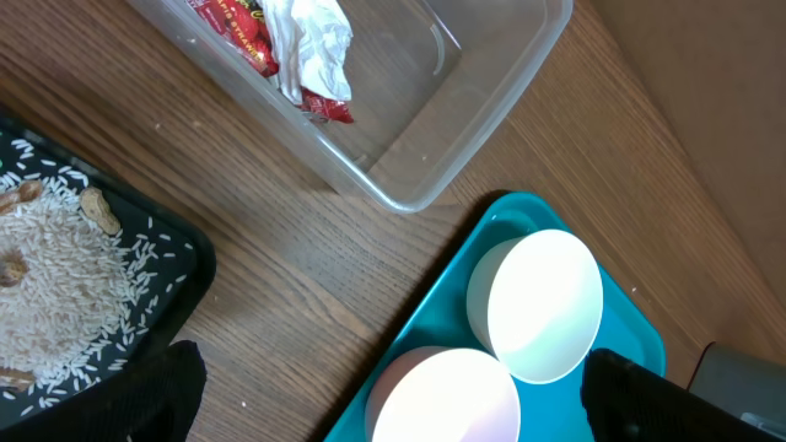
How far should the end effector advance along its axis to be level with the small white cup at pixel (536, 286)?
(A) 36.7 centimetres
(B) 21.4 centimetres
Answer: (B) 21.4 centimetres
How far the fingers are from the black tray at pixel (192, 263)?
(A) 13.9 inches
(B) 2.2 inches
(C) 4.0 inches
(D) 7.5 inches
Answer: (D) 7.5 inches
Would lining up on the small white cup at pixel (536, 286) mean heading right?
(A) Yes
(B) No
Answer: (A) Yes
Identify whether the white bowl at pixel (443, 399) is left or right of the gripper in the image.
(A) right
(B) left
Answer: (A) right
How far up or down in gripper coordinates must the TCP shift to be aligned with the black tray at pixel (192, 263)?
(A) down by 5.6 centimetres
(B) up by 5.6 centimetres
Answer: (A) down by 5.6 centimetres
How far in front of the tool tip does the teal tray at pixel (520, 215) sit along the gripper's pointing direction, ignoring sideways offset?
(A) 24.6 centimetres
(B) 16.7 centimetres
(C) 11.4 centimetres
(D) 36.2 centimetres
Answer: (A) 24.6 centimetres
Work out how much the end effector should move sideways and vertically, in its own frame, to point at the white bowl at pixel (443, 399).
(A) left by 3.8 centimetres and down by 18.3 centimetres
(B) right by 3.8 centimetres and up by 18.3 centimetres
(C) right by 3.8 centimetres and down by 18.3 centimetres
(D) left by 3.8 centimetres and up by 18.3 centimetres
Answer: (C) right by 3.8 centimetres and down by 18.3 centimetres
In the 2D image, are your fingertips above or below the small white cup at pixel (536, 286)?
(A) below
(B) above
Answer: (A) below
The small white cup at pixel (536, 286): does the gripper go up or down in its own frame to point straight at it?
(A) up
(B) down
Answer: (B) down
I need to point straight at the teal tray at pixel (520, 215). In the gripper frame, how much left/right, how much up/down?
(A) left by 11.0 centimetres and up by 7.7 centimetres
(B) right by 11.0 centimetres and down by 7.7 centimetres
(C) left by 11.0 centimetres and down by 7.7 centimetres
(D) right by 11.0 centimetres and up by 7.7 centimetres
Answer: (B) right by 11.0 centimetres and down by 7.7 centimetres
